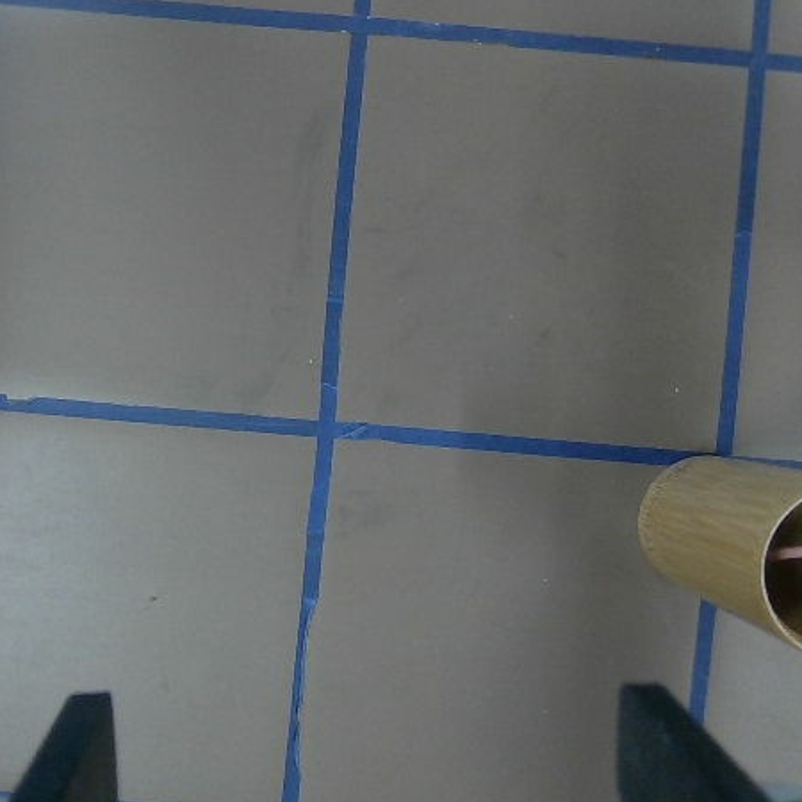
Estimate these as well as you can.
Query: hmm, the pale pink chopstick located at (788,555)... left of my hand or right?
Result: right
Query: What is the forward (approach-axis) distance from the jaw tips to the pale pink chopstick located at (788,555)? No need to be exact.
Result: 26 cm
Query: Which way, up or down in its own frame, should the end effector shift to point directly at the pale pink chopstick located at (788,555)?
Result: down
